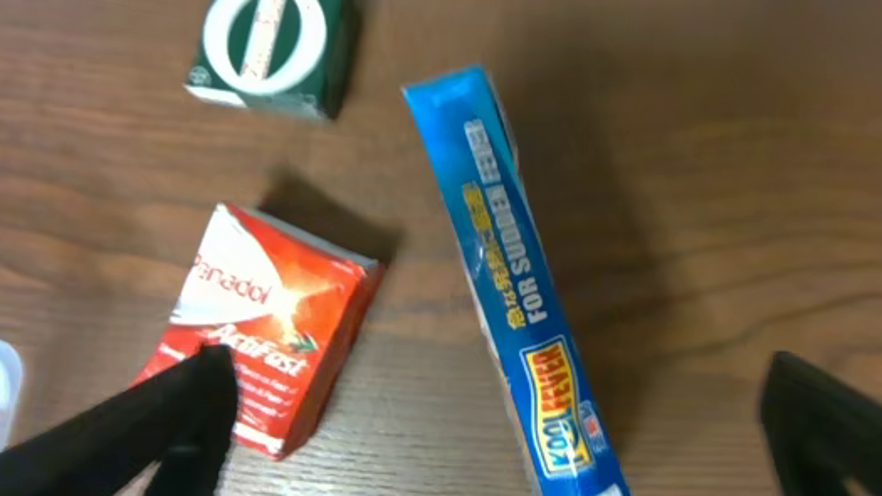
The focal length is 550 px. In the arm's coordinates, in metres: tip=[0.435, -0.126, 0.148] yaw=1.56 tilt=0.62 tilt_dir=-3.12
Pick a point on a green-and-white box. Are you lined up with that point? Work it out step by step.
Green-and-white box: at (278, 29)
Spot straight below the gripper: (504, 358)
Offset right in the picture ≈ -0.104 m
Offset up in the picture ≈ 0.136 m
Picture right, in the arm's axes = (cos(yaw), sin(yaw)) = (cos(1.56), sin(1.56)) = (0.011, 1.000)
Picture up, in the arm's axes = (-sin(yaw), cos(yaw)) = (-1.000, 0.011)
Move = offset right × picture right + offset up × picture up = -0.104 × (0.011, 1.000) + 0.136 × (-1.000, 0.011) = (-0.137, -0.103) m
New position = tip + move = (0.435, -0.126) + (-0.137, -0.103) = (0.298, -0.229) m
Distance to move = √((-0.137)² + (-0.103)²) = 0.171 m
Lined up (within 0.02 m)? 0.171 ≥ 0.02, so no
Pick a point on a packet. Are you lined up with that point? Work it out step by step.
Packet: at (573, 469)
Spot straight below the gripper: (504, 358)
Offset right in the picture ≈ 0.019 m
Offset up in the picture ≈ -0.031 m
Picture right, in the arm's axes = (cos(yaw), sin(yaw)) = (cos(1.56), sin(1.56)) = (0.011, 1.000)
Picture up, in the arm's axes = (-sin(yaw), cos(yaw)) = (-1.000, 0.011)
Move = offset right × picture right + offset up × picture up = 0.019 × (0.011, 1.000) + (-0.031) × (-1.000, 0.011) = (0.031, 0.019) m
New position = tip + move = (0.435, -0.126) + (0.031, 0.019) = (0.466, -0.107) m
Distance to move = √(0.031² + 0.019²) = 0.036 m
Lined up (within 0.02 m)? 0.036 ≥ 0.02, so no
